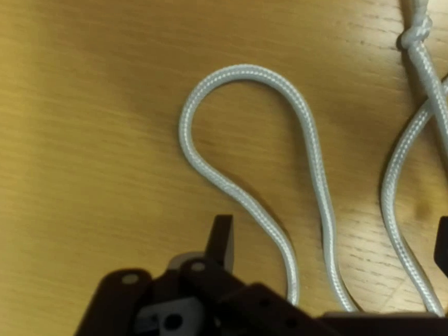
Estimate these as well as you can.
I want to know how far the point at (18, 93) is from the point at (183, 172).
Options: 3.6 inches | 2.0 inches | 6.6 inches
3.6 inches
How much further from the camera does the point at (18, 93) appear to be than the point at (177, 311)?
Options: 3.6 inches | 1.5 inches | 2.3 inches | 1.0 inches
3.6 inches
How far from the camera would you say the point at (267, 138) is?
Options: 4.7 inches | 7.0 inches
7.0 inches
